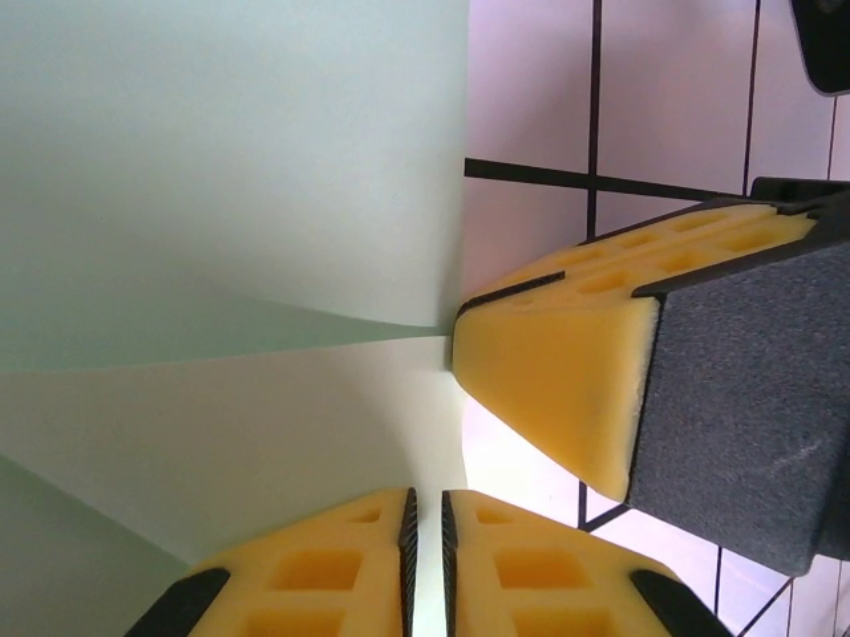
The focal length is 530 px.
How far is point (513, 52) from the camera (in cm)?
11.8
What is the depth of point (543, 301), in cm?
9.4
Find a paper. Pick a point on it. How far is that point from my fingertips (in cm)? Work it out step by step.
Where the fingertips would meet: pixel (430, 512), depth ≈ 9.4 cm
Paper: pixel (205, 454), depth ≈ 7.9 cm
Ahead = object depth − fingertip depth = 7.9 − 9.4 = -1.5 cm
Right of the fingertips ≈ -3.4 cm
Down from the fingertips ≈ -1.4 cm
Distance = √(ahead² + right² + down²) = √((-1.5)² + (-3.4)² + (-1.4)²) = 4.0 cm
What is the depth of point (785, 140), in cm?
22.2
